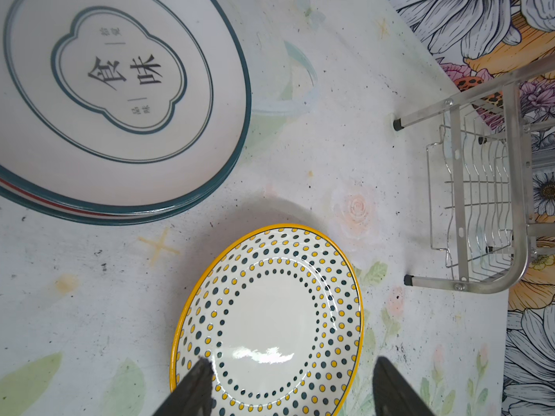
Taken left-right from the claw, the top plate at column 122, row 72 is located 0.115 m left.
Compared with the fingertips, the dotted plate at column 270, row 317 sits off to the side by 0.022 m left.
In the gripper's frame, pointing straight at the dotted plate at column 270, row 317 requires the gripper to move down.
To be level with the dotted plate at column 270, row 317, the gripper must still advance 0.144 m.
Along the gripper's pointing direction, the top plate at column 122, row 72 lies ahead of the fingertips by 0.144 m.
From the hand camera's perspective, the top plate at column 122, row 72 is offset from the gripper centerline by 0.094 m up.
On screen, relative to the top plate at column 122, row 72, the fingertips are lower.
